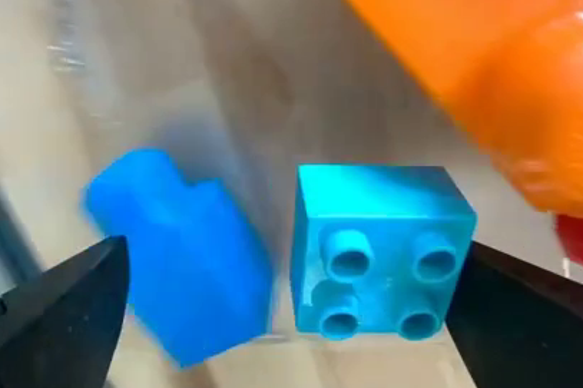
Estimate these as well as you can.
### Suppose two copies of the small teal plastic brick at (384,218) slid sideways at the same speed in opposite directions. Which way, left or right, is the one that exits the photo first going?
right

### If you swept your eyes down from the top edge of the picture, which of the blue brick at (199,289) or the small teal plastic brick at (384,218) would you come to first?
the small teal plastic brick

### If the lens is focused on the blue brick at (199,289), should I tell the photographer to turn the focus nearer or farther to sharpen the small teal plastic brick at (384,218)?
nearer

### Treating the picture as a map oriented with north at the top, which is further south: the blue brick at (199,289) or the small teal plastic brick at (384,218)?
the blue brick

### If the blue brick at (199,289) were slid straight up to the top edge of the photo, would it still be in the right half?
no

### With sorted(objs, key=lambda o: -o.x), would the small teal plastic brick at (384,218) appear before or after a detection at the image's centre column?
before

